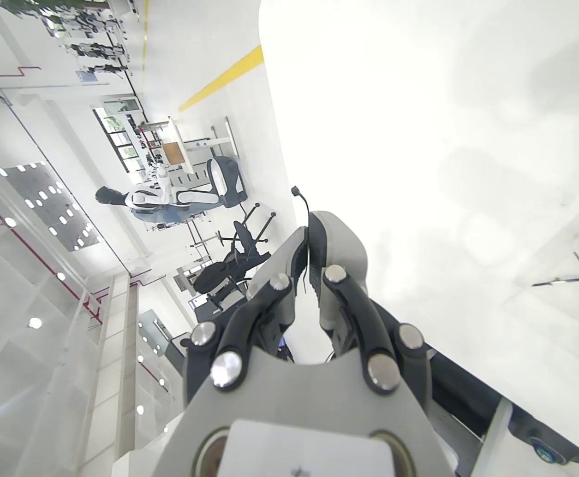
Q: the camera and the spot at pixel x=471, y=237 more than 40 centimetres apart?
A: nope
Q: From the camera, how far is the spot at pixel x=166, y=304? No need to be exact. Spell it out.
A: six hundred forty-two centimetres
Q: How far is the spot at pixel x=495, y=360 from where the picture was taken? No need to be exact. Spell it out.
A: twenty-six centimetres
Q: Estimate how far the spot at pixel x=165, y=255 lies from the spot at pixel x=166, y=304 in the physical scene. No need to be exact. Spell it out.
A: one hundred forty-four centimetres
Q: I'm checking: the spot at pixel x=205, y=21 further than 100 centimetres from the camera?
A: yep
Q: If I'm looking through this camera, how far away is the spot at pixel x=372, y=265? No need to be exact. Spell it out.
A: thirty-nine centimetres
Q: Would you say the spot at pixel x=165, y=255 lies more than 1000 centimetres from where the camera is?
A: nope
